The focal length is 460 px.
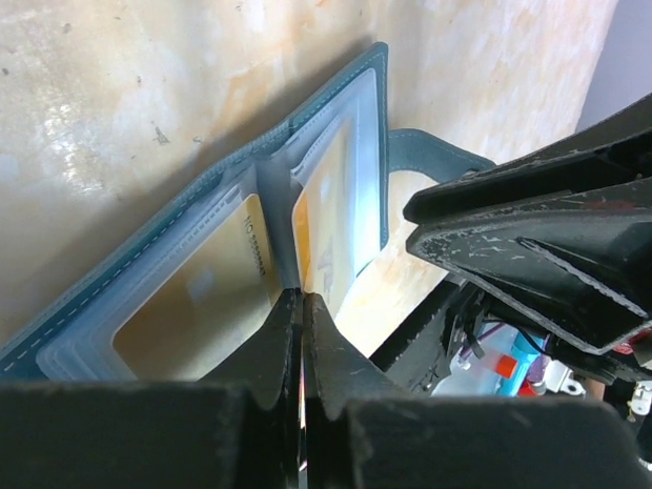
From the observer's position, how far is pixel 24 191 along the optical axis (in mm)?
88

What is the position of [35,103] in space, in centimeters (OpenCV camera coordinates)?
(-5.6, -2.7, 8.4)

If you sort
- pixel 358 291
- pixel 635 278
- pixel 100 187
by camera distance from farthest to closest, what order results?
pixel 358 291 → pixel 635 278 → pixel 100 187

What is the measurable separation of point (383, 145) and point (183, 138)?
9.3 centimetres

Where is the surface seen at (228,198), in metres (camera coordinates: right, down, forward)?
(-0.026, -0.012, 0.119)

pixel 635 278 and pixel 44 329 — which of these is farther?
pixel 635 278

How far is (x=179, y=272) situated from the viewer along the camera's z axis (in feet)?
0.354

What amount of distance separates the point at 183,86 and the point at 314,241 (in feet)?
0.206

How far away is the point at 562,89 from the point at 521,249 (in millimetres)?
366

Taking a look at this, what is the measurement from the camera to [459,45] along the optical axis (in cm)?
22.7

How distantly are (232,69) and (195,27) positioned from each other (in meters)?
0.016

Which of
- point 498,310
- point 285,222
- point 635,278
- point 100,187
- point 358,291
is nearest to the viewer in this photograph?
point 100,187

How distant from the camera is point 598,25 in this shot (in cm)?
47.4

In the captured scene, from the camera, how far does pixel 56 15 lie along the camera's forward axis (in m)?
0.082

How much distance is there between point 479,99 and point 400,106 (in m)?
0.099

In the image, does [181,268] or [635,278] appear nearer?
[181,268]

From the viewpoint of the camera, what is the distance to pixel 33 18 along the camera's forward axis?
7.9cm

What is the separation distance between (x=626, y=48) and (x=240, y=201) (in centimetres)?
61.1

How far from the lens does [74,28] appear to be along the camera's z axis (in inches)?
3.36

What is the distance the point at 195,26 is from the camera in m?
0.106

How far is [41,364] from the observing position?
0.089 metres

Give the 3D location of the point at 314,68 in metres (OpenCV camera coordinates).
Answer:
(-0.004, -0.057, 0.147)
